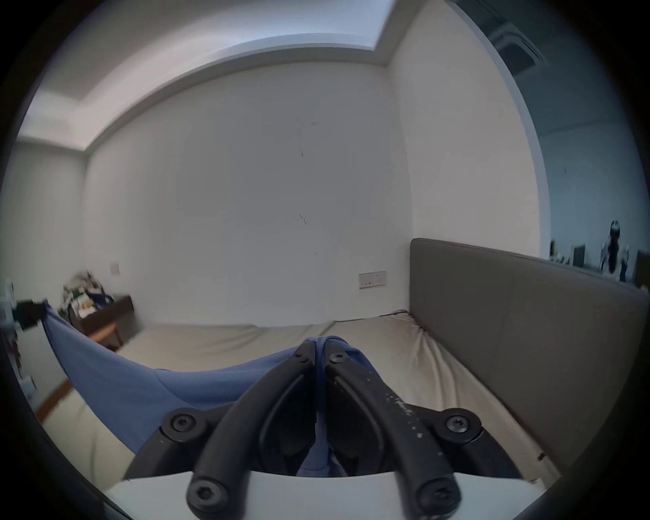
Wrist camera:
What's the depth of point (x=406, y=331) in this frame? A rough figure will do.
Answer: around 988 mm
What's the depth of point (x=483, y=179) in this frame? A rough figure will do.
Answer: around 507 mm
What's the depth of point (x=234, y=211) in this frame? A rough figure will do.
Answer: around 1058 mm
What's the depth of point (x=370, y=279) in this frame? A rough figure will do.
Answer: around 1168 mm
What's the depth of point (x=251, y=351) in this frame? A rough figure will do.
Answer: around 909 mm
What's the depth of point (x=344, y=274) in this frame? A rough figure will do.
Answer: around 1155 mm
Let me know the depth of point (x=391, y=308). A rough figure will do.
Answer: around 1206 mm
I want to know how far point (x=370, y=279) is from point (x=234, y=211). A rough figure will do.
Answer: around 937 mm
